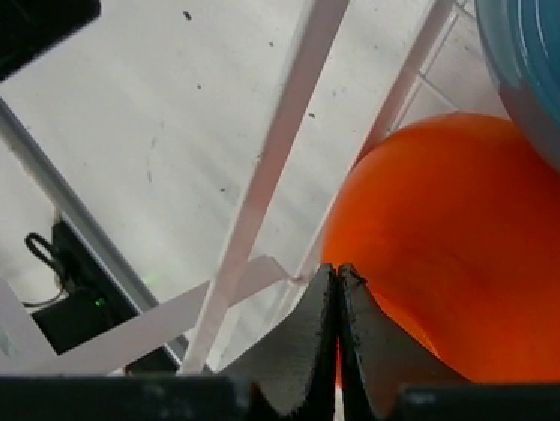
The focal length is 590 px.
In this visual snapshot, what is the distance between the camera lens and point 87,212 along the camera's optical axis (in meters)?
0.569

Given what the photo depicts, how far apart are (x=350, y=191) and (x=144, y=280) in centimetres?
37.6

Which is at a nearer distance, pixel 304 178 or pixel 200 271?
pixel 304 178

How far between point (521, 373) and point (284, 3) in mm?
210

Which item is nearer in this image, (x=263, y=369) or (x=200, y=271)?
(x=263, y=369)

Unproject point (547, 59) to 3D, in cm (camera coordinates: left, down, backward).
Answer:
(-5.2, -3.0, -11.0)

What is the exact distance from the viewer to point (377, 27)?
249 millimetres

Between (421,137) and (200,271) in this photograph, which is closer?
(421,137)

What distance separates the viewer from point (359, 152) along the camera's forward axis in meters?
0.283

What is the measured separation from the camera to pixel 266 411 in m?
0.040

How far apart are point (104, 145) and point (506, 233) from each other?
40.2cm

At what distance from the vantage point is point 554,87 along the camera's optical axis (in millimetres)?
111

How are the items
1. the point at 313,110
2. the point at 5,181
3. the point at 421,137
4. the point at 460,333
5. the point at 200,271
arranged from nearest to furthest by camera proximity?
the point at 460,333, the point at 421,137, the point at 313,110, the point at 200,271, the point at 5,181

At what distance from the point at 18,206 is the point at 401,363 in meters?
0.671

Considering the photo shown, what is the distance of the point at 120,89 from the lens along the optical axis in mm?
436

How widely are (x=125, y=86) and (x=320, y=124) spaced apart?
192 millimetres

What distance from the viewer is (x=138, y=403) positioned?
0.114 ft

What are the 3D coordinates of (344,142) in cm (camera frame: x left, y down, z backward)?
(-3.2, -3.4, -29.0)

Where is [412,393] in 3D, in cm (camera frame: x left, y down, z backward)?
(-0.8, 1.0, -3.4)

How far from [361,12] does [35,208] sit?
49.0 cm

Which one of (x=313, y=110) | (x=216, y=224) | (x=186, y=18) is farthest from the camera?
(x=216, y=224)

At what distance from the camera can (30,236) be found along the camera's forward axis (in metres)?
0.605

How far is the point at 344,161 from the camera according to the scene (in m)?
0.294
